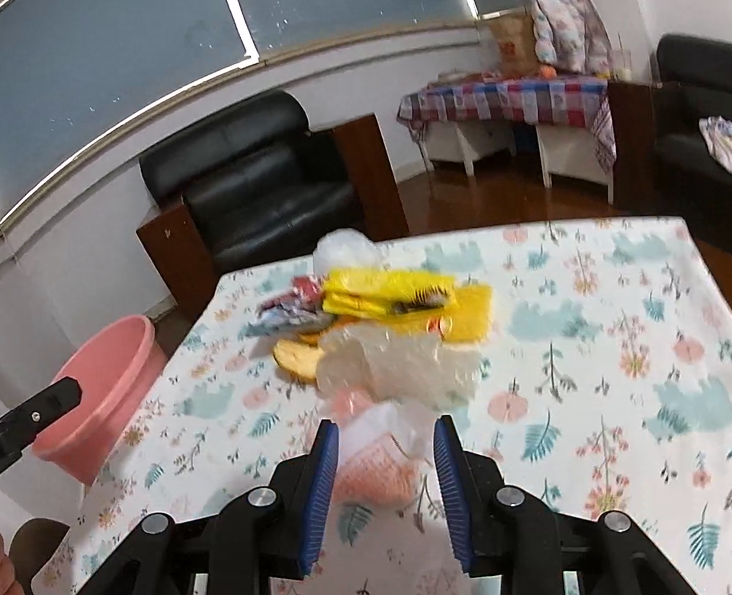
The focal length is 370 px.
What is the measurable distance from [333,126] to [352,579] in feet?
4.178

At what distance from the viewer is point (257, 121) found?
4.956 ft

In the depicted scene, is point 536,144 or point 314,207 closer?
point 314,207

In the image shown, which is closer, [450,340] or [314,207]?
[450,340]

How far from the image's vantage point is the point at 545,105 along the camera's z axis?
1.260 metres

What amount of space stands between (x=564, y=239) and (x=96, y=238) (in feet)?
6.380

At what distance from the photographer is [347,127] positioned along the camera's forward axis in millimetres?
1170

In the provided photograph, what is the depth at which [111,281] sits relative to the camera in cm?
157.3

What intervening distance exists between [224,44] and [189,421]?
1.891m

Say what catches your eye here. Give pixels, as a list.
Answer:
- orange-and-clear wrapper (376, 470)

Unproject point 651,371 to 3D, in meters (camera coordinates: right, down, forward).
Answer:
(0.168, 0.039, 0.164)

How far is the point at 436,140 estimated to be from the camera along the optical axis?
2.043 metres

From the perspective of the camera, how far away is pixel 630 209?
1150mm

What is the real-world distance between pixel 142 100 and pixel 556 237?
1871 millimetres

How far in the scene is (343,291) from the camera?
25.4 centimetres

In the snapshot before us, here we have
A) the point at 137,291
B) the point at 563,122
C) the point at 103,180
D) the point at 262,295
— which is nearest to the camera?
the point at 262,295

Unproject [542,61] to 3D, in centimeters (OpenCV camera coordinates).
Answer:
(81.0, -115.6, 132.5)

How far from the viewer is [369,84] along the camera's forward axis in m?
1.872
